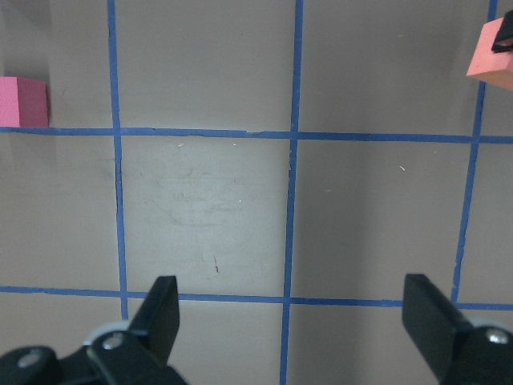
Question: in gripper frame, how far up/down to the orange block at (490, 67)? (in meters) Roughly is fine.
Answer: Up: 0.11 meters

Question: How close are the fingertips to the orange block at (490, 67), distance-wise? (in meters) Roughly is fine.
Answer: About 0.29 meters

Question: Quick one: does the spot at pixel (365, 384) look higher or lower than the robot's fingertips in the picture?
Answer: Lower

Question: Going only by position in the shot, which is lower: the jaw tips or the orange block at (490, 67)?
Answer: The jaw tips

